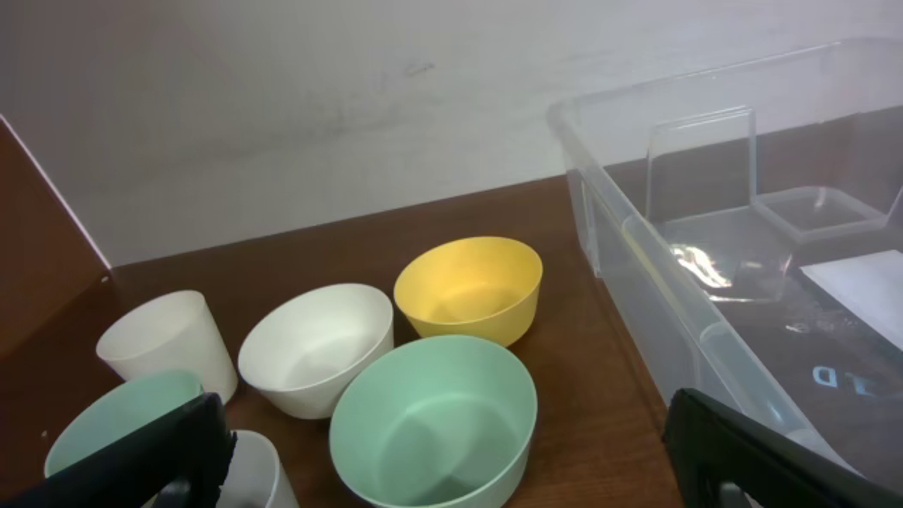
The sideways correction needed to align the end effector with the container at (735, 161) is 26.9 cm right.
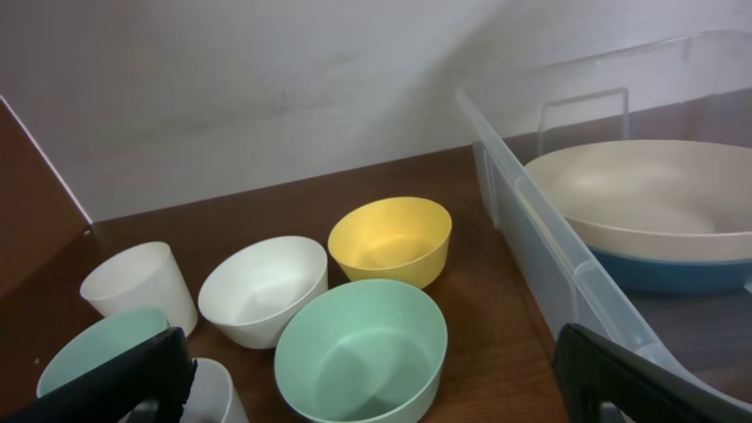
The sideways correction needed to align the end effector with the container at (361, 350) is 1.2 cm left.
